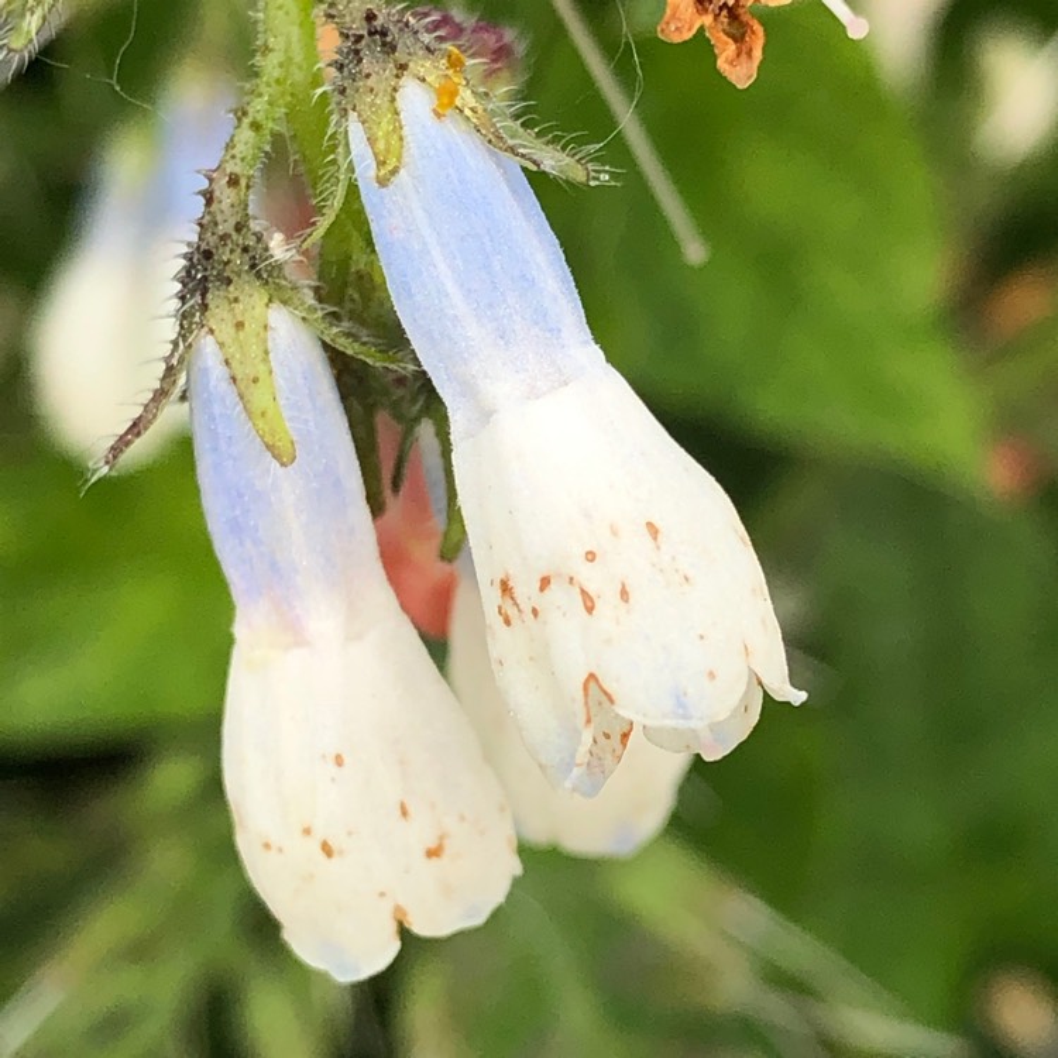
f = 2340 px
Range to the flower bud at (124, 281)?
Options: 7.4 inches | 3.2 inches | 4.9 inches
3.2 inches
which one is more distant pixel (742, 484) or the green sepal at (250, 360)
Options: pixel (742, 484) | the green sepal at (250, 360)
pixel (742, 484)
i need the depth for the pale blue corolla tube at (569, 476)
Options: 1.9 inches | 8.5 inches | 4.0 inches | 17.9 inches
1.9 inches
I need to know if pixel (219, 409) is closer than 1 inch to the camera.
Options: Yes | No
No
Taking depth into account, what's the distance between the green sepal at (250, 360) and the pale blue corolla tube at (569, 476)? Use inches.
0.3 inches
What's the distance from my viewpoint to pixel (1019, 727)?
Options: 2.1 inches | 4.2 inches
4.2 inches
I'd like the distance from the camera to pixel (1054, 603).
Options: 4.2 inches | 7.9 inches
4.2 inches
